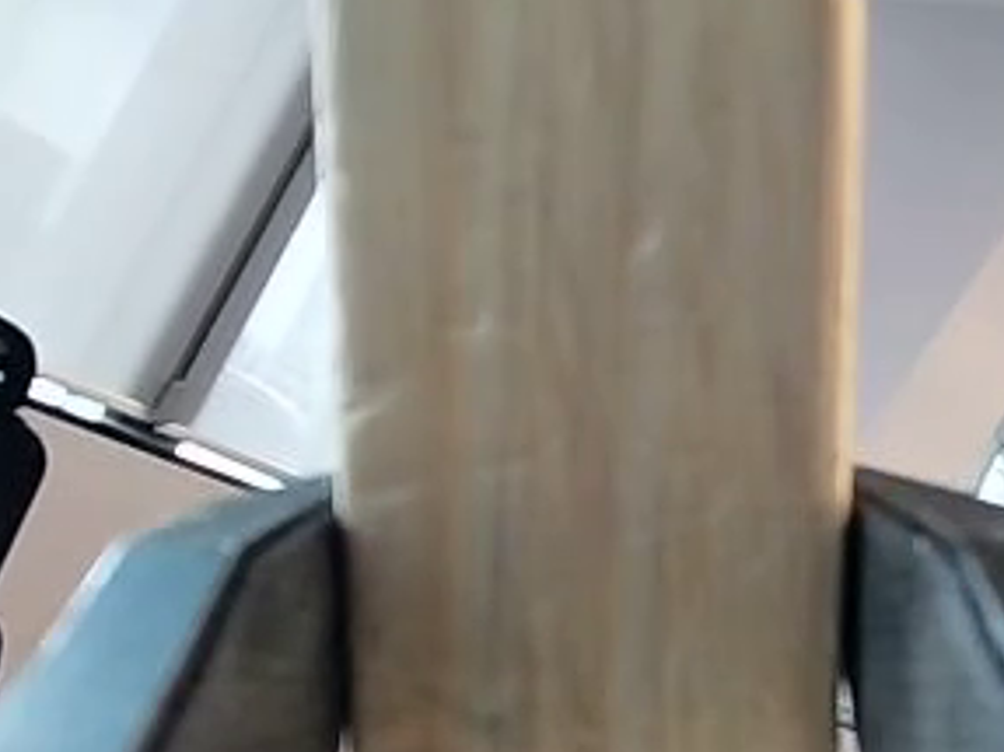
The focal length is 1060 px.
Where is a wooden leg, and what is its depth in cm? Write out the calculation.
Location: (592, 120)
Endpoints: (351, 573), (837, 573)
Size in pixels = 837 − 351 = 486 px
Actual size ≈ 3.9 cm
Depth = focal length × actual size / size in pixels = 1060 × 3.9 / 486 = 8.5 cm
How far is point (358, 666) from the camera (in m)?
0.087
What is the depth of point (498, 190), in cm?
8.3
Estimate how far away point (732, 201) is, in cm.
8.3
